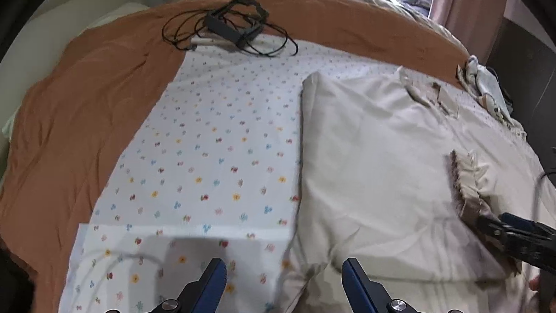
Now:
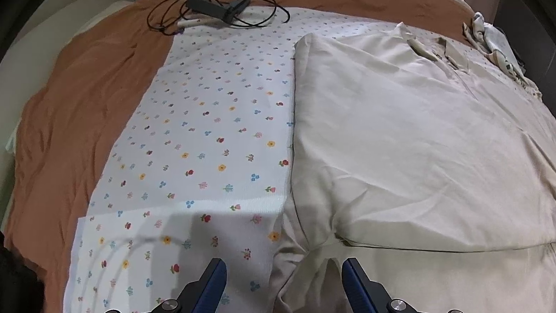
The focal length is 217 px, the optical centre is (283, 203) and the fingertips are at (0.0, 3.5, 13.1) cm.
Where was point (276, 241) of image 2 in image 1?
[285, 269]
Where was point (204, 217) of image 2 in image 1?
[222, 243]
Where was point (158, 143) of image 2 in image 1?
[170, 162]
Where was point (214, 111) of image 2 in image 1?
[227, 138]
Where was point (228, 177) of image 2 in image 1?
[242, 207]
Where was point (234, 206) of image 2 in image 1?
[249, 234]
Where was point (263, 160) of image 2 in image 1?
[275, 194]
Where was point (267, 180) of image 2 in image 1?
[279, 213]
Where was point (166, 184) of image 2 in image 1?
[181, 205]
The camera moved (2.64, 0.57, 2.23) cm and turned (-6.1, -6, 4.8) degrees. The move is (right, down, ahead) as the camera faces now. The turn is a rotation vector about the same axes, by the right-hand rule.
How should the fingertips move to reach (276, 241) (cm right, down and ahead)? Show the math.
In image 1: (285, 269)
Lens distortion: small
Without the rotation = (285, 269) rotated by (6.1, 6, -4.8) degrees = (312, 244)
Shift in x = 312 - 276 = 36 px
Pixels from centre = 312 - 283 = 29 px
Depth = (focal length · move right - pixels from centre · move ahead) / shift = (217 · 2.64 - 29 · 2.23) / 36 = (572.88 - 64.67) / 36 = 508.21 / 36 = 14.1 cm
Right of the camera = (x - centre x) · depth / focal length = (276 - 283) · 14.1 / 217 = -0.5 cm
Down from the camera = (y - centre y) · depth / focal length = (241 - 203) · 14.1 / 217 = 2.5 cm
Offset = (right, down, depth) - fingertips = (-0.5, 2.5, 14.1) - (0.0, 3.5, 13.1) = (-0.5, -1.0, 1.0) cm
Is that point where the fingertips would close? maybe
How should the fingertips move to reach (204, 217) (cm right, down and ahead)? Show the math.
In image 1: (222, 243)
Lens distortion: small
Without the rotation = (222, 243) rotated by (6.1, 6, -4.8) degrees = (249, 223)
Shift in x = 249 - 204 = 45 px
Pixels from centre = 249 - 283 = -34 px
Depth = (focal length · move right - pixels from centre · move ahead) / shift = (217 · 2.64 - (-34) · 2.23) / 45 = (572.88 - (-75.82)) / 45 = 648.7 / 45 = 14.4 cm
Right of the camera ≈ -5.4 cm
Down from the camera ≈ 1.0 cm
Offset = (right, down, depth) - fingertips = (-5.4, 1.0, 14.4) - (0.0, 3.5, 13.1) = (-5.4, -2.5, 1.3) cm
Is that point where the fingertips would close? no
